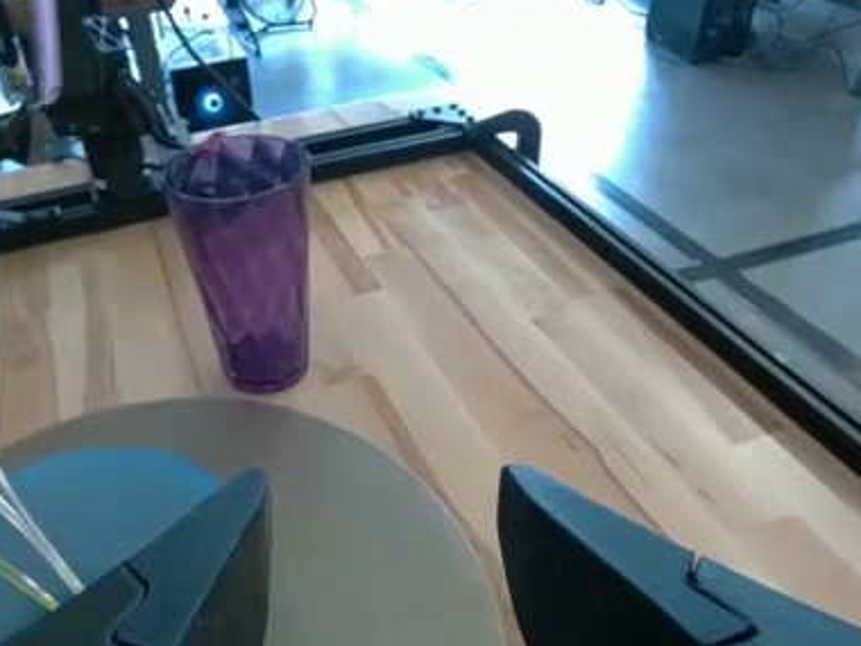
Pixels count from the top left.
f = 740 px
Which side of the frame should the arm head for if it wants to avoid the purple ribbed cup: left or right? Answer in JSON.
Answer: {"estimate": "right"}
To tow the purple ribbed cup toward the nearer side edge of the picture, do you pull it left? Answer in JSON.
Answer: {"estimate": "yes"}
